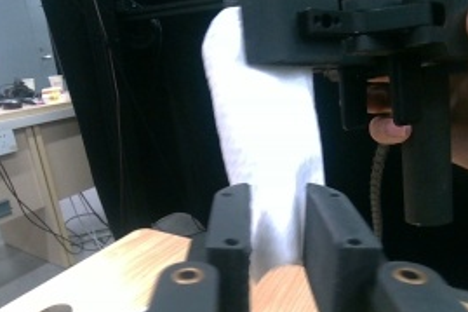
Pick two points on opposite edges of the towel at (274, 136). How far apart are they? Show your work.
Real size ≈ 3.4 cm
Opposite edges: (221, 148), (318, 128)
Size in pixels = √((318 - 221)² + (148 - 128)²) = 99 px
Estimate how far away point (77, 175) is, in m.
1.696
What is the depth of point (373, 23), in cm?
13.6
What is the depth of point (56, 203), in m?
1.630
